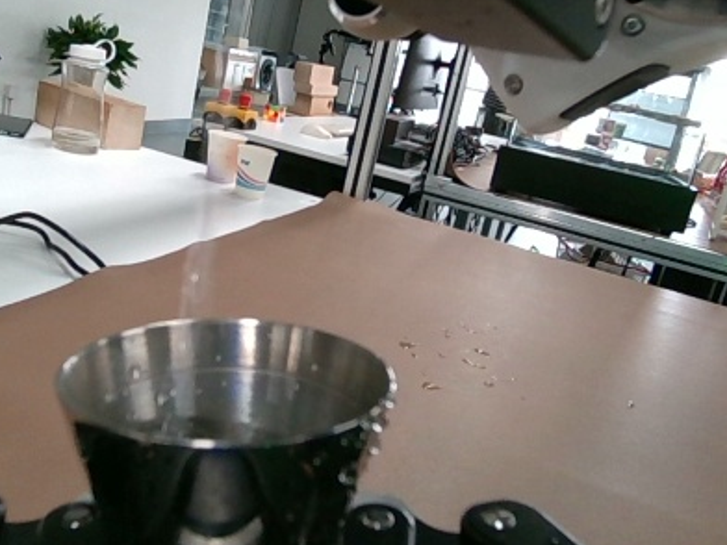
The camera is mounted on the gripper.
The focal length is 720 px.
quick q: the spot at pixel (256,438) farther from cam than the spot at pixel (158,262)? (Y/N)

N

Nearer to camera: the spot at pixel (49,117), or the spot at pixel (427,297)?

spot at pixel (427,297)

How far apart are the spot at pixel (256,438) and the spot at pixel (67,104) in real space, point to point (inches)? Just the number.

51.5

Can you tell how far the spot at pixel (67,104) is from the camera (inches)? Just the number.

50.4

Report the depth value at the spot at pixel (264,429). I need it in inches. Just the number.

5.3

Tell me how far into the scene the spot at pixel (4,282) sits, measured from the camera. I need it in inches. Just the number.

26.0

